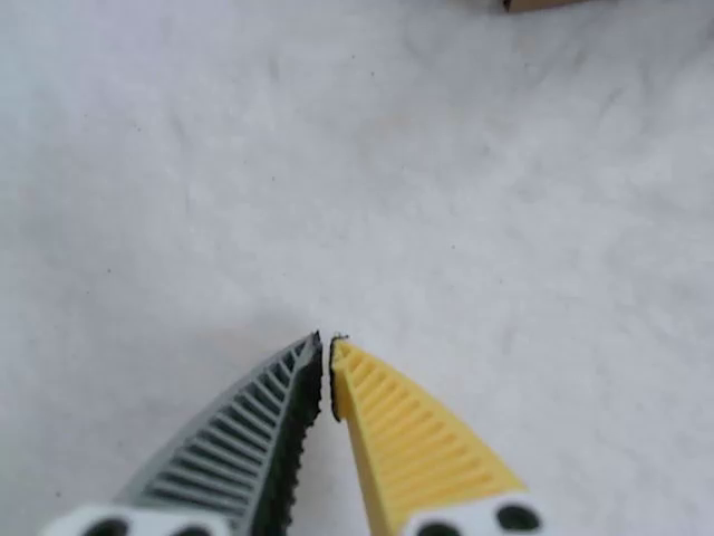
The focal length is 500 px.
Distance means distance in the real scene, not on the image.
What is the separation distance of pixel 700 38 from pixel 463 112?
7.5 centimetres

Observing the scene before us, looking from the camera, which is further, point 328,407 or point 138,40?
point 138,40

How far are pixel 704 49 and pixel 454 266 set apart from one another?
0.101 meters

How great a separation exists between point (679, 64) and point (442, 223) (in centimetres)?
8.6

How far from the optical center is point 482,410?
0.456 ft

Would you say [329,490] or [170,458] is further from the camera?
[329,490]

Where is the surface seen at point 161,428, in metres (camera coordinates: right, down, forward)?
(-0.058, 0.047, 0.147)

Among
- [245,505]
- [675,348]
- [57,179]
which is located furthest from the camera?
[57,179]

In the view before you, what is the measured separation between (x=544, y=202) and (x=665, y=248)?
3.5 cm

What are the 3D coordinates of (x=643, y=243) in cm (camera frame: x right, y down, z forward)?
(8.0, -0.7, 14.3)

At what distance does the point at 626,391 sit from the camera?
0.136 metres

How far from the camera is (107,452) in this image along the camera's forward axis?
0.483 ft

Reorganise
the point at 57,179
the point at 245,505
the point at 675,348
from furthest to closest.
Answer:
1. the point at 57,179
2. the point at 675,348
3. the point at 245,505

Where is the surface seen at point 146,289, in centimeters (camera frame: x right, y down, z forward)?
(-6.6, 0.7, 15.6)

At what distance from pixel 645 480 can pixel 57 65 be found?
22.4cm

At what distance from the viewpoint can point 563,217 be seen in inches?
5.76

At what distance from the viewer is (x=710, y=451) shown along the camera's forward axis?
0.131 m

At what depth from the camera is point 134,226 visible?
0.526 feet

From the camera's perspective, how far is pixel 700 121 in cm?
14.7

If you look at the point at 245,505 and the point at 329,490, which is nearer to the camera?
the point at 245,505

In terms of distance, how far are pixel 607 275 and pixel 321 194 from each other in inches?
3.39

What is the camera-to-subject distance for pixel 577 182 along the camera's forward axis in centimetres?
14.8

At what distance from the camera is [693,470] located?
0.131m
